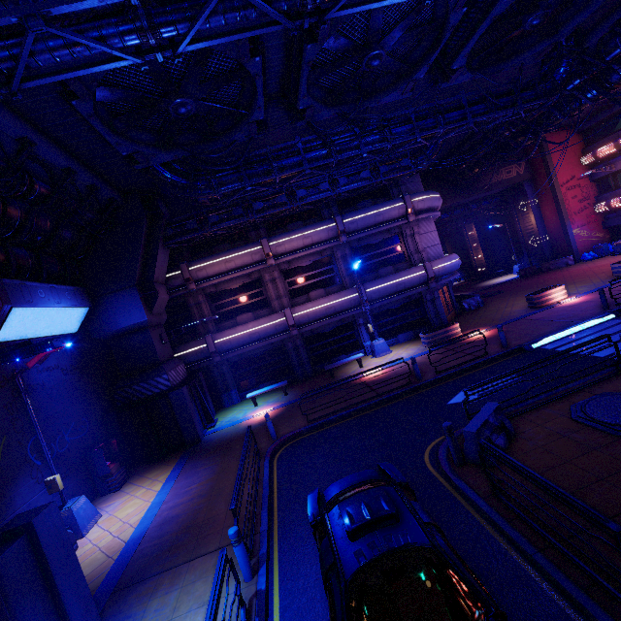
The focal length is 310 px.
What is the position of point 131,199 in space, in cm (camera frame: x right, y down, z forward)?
(-876, -543, 1519)

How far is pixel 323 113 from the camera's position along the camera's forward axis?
38.6 feet

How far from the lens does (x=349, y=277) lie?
20797 mm

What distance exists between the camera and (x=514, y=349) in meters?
13.8

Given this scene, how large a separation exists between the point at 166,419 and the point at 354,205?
56.5ft

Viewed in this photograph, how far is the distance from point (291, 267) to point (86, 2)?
664 inches

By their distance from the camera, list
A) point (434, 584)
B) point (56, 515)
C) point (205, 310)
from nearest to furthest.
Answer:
point (434, 584) → point (56, 515) → point (205, 310)

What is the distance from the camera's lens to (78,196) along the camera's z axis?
13.2m

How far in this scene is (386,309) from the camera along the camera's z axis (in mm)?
21531

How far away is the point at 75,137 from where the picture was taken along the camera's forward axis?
10.5 m

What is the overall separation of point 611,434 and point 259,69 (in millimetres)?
12609

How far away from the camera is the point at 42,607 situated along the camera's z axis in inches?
217

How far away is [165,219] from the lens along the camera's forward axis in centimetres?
1636

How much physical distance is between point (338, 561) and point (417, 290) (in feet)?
60.9

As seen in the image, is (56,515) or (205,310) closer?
(56,515)

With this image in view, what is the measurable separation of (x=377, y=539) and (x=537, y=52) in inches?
703

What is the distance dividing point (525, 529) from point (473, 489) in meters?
1.30

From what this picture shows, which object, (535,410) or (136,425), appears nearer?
(535,410)

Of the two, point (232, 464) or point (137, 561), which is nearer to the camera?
point (137, 561)

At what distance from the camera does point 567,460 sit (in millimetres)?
6664

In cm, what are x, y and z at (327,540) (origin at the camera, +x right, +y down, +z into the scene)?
(26, 351, 473)

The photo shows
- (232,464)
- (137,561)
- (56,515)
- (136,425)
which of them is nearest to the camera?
(56,515)

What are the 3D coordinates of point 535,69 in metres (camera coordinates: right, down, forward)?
(11.89, -12.76, 16.44)
